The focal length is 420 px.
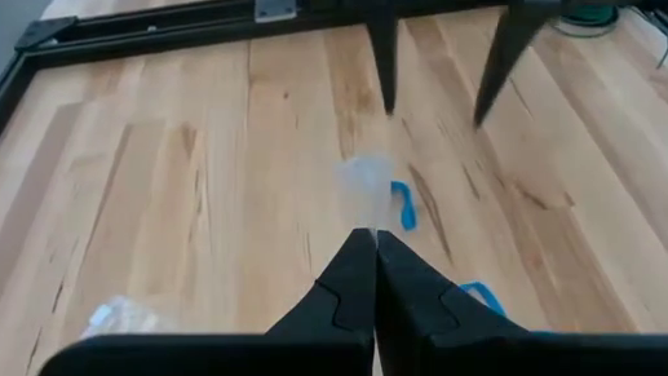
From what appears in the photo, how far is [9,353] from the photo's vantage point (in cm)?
29.8

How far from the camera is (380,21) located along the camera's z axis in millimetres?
233

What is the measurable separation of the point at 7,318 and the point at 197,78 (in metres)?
0.286

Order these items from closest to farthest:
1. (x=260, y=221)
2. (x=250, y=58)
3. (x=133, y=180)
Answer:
1. (x=260, y=221)
2. (x=133, y=180)
3. (x=250, y=58)

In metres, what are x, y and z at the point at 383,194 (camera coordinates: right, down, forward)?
(0.041, 0.005, 0.349)

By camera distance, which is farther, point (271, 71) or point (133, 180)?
point (271, 71)

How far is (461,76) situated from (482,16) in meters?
0.118

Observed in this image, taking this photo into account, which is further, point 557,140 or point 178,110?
point 178,110

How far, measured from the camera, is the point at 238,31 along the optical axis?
500 millimetres

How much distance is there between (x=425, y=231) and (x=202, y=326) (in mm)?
178

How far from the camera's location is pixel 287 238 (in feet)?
1.093

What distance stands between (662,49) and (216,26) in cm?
49.0

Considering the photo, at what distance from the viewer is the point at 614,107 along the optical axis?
38.3 cm

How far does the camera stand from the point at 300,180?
367 mm

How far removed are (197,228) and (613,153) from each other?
1.168 feet

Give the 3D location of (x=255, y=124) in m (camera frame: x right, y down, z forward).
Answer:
(-0.078, -0.063, 0.415)

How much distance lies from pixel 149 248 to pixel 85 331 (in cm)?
7.2

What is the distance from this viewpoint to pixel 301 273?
0.313 metres

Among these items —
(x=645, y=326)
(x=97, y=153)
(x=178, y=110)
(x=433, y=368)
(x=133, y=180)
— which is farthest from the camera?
(x=178, y=110)

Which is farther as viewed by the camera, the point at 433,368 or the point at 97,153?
the point at 97,153

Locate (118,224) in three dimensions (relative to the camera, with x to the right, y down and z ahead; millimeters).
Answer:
(-184, 31, 357)

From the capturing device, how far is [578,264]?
0.973 feet

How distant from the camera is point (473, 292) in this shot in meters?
0.292
